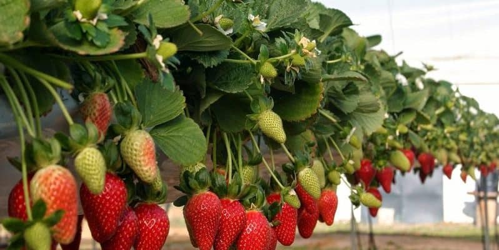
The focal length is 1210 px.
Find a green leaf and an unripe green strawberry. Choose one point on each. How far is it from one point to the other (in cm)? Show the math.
Green leaf: at (86, 44), depth ≈ 71.0 cm
Unripe green strawberry: at (140, 155), depth ≈ 76.6 cm
Offset across the image ≈ 7.1 cm
Depth offset = 76.6 - 71.0 = 5.6 cm
Distance = √(offset across the image² + depth offset²) = √(7.1² + 5.6²) = 9.0 cm
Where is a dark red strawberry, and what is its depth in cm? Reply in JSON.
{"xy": [104, 207], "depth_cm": 76.8}
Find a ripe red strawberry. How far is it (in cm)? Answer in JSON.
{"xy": [57, 199], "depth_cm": 67.4}
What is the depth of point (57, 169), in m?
0.684
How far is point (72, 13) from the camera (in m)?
0.700
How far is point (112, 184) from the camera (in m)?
0.773
